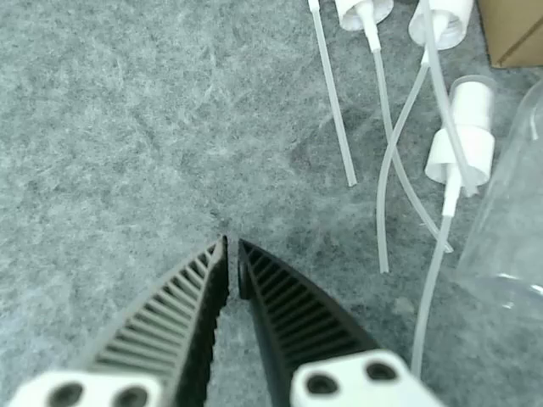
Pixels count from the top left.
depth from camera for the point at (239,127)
That's 155 mm.
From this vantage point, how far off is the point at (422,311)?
138 mm from the camera.
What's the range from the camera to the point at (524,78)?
The camera is 157 mm from the point at (524,78).
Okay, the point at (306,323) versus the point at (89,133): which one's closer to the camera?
The point at (306,323) is in front.
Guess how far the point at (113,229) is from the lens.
Somewhere near 148 mm.
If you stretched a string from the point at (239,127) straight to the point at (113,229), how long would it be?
That's roughly 63 mm.
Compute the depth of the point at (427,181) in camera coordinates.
Depth: 148 mm.
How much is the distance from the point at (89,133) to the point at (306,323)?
They're about 118 mm apart.
